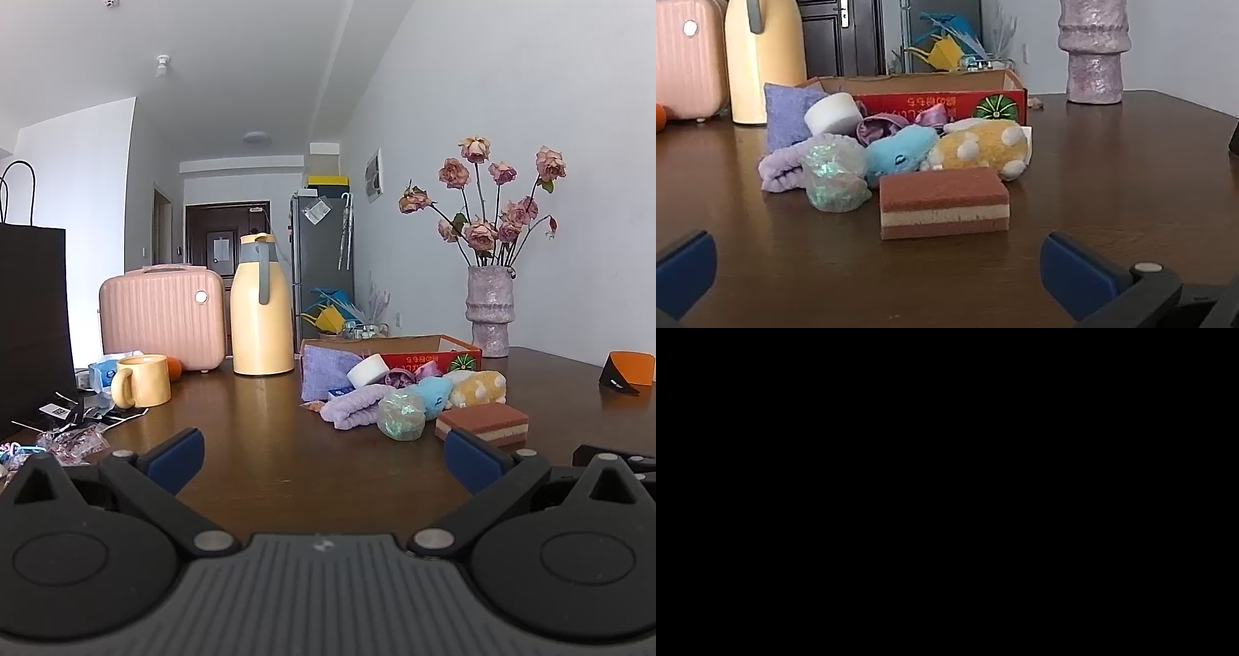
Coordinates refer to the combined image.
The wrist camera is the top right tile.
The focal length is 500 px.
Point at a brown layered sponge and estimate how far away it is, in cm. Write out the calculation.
Location: (944, 202)
Edge pixels: (879, 207), (1008, 197)
Size in pixels = sqrt((1008 - 879)^2 + (207 - 197)^2) = 129 px
Real size: about 9.8 cm
Distance from the camera = focal length * real size / size in pixels = 500 * 9.8 / 129 = 38.0 cm
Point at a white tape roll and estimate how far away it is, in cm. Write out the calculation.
Location: (833, 114)
Edge pixels: (810, 130), (857, 107)
Size in pixels = sqrt((857 - 810)^2 + (130 - 107)^2) = 52 px
Real size: about 5.7 cm
Distance from the camera = focal length * real size / size in pixels = 500 * 5.7 / 52 = 54.8 cm
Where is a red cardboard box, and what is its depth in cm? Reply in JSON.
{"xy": [933, 97], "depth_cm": 60.8}
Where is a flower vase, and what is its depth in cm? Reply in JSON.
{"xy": [1090, 43], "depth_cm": 81.1}
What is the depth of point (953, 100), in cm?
60.7
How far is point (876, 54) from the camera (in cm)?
522.7
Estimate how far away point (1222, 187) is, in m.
0.397
